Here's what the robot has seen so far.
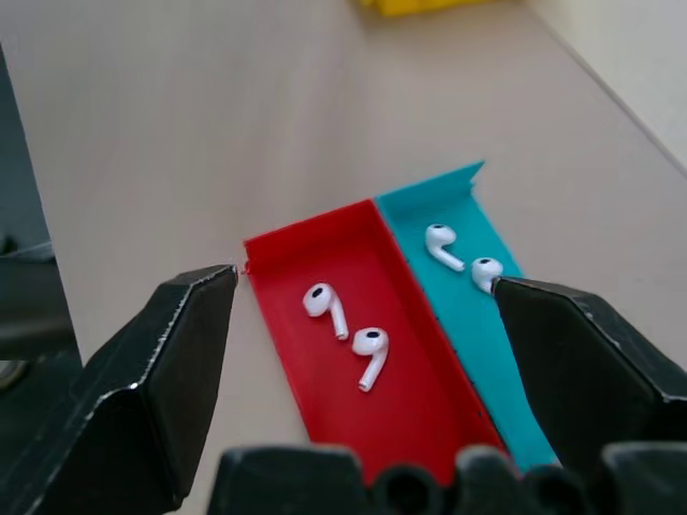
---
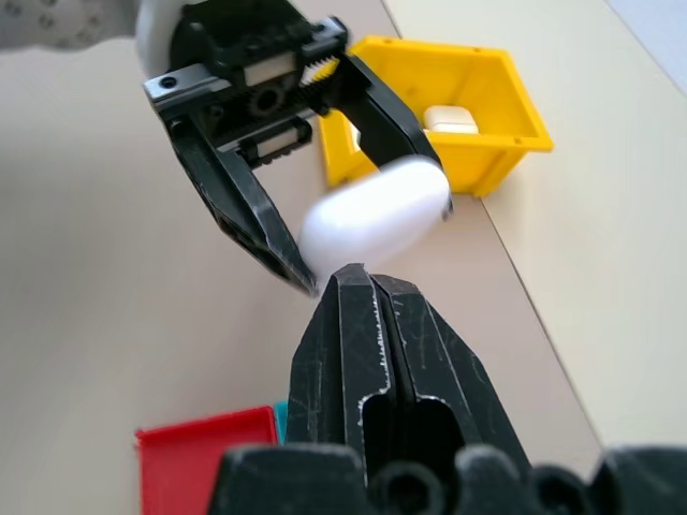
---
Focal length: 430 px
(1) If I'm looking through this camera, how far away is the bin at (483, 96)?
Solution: 40.6 centimetres.
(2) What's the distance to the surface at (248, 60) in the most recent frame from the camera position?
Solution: 13.5 centimetres.
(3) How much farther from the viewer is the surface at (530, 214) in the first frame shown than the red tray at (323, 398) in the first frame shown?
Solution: 5.6 centimetres.
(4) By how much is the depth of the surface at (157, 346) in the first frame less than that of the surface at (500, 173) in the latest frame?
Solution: 30.0 centimetres.
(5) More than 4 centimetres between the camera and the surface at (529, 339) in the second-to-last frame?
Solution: Yep.
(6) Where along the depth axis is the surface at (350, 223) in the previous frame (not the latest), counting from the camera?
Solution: 23.6 centimetres.
